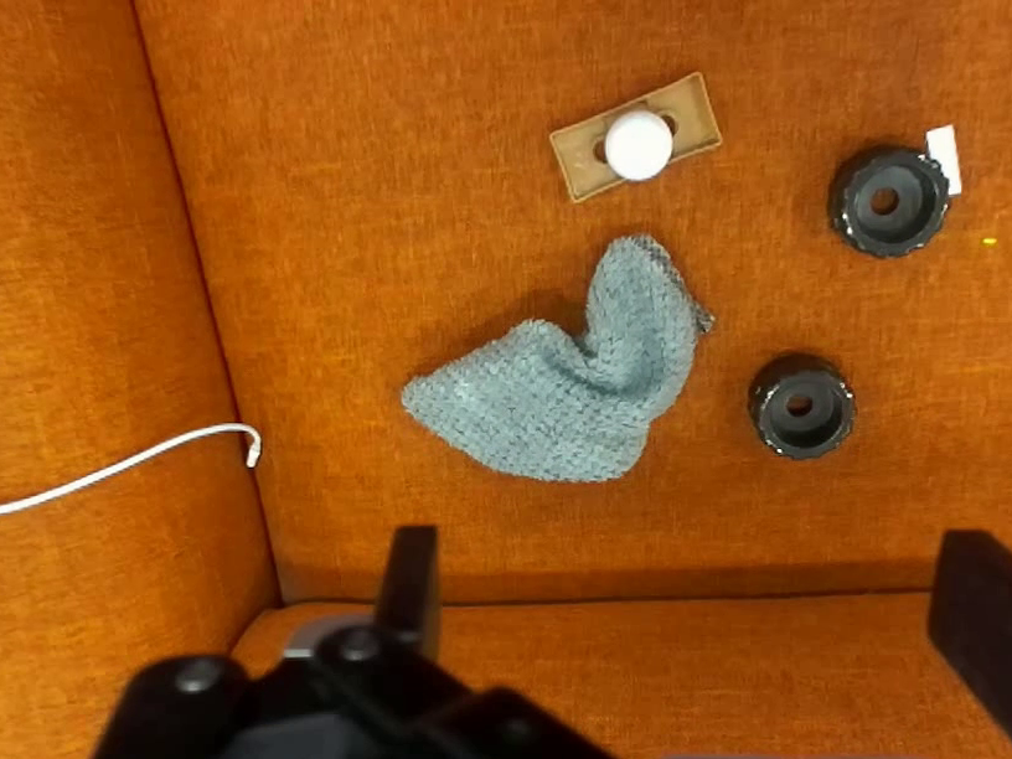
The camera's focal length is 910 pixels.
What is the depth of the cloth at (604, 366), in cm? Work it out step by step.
True size ≈ 16.3 cm
Edges: (472, 458), (696, 304)
Apparent size = √((696 − 472)² + (458 − 304)²) = 272 px
Depth = focal length × true size ÷ apparent size = 910 × 16.3 ÷ 272 = 54.5 cm
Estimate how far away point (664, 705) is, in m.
0.543
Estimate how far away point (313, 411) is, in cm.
61.0
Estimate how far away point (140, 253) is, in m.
0.538
